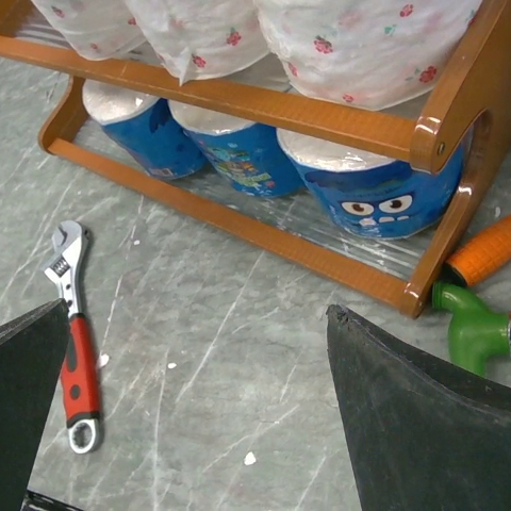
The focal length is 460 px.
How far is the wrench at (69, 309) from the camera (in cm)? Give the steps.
Physical size ≈ 24.9 cm
Edges: (64, 222), (79, 452)
Size in the image = sqrt((79 - 64)^2 + (452 - 222)^2) = 230 px
Depth = focal length * physical size / size in the image = 460 * 24.9 / 230 = 49.8 cm
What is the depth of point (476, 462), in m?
0.06
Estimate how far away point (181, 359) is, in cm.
41.6
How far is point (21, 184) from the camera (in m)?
0.63
